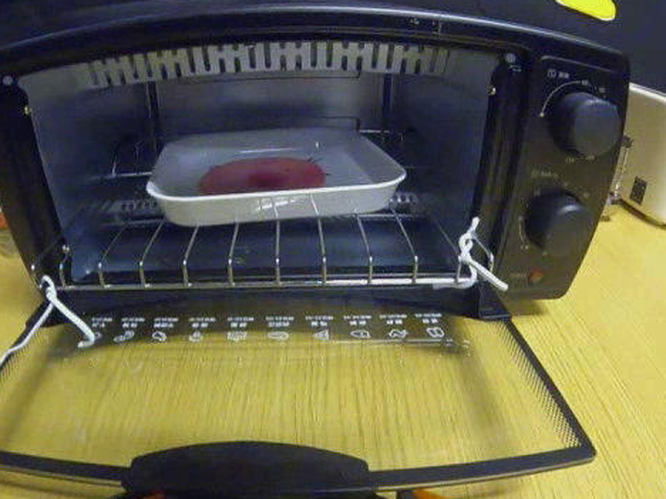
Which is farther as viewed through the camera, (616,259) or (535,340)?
(616,259)

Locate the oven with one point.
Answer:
(300, 162)

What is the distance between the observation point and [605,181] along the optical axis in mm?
222

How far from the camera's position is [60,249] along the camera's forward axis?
0.23m

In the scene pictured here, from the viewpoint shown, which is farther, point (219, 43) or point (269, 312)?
point (269, 312)

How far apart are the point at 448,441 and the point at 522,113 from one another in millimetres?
181

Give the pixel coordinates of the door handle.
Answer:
(265, 472)

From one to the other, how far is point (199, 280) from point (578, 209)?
0.679 ft

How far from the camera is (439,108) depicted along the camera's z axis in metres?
0.29

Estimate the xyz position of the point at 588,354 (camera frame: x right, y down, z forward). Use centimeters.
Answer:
(15.9, 6.8, 25.0)

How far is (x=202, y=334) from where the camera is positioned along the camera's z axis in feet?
0.82

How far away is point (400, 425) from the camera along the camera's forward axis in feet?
0.66

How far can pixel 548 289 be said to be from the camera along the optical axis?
26.4cm

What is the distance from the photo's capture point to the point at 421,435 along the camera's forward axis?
0.20 m

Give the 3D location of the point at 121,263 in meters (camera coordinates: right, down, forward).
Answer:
(-0.120, 0.007, 0.248)

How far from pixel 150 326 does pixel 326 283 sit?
0.353 feet

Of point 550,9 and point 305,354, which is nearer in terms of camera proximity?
point 305,354

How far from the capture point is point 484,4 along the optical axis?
580 mm
